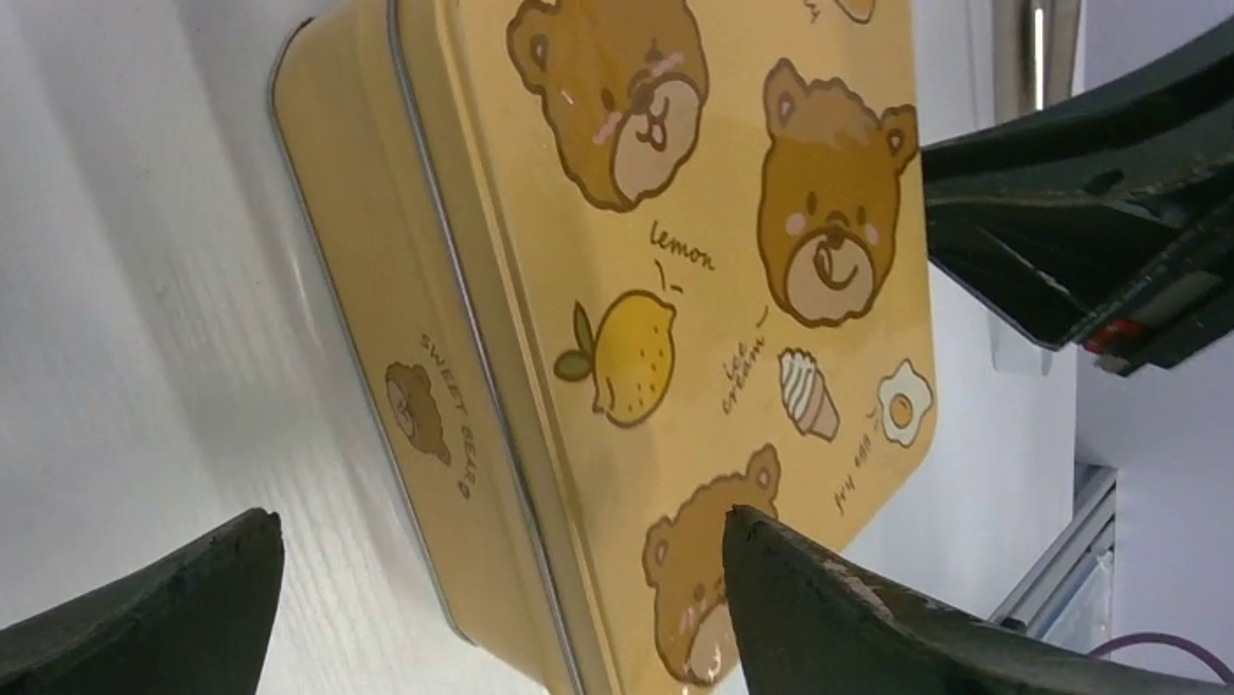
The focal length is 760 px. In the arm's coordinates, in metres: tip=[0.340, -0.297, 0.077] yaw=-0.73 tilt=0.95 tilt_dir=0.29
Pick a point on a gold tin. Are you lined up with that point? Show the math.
Gold tin: pixel (609, 176)
Going straight down, the gripper lands at: (355, 473)
Error right in the picture ≈ 0.027 m
Error up in the picture ≈ 0.069 m
Picture right, in the arm's axes = (cos(yaw), sin(yaw)) = (cos(-0.73), sin(-0.73)) = (0.745, -0.667)
Picture up, in the arm's axes = (-sin(yaw), cos(yaw)) = (0.667, 0.745)
Move = error right * picture right + error up * picture up = 0.027 * (0.745, -0.667) + 0.069 * (0.667, 0.745) = (0.066, 0.033) m
New position = tip + move = (0.340, -0.297) + (0.066, 0.033) = (0.406, -0.264) m
Length of the move = sqrt(0.066^2 + 0.033^2) = 0.074 m
Lined up (within 0.02 m)? 0.074 >= 0.02, so no
